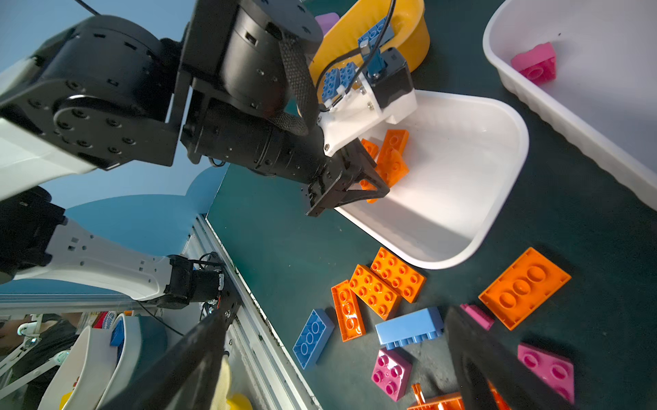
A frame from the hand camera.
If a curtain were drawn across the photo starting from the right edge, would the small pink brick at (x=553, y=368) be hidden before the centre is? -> Yes
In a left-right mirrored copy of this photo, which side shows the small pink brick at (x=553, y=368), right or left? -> Left
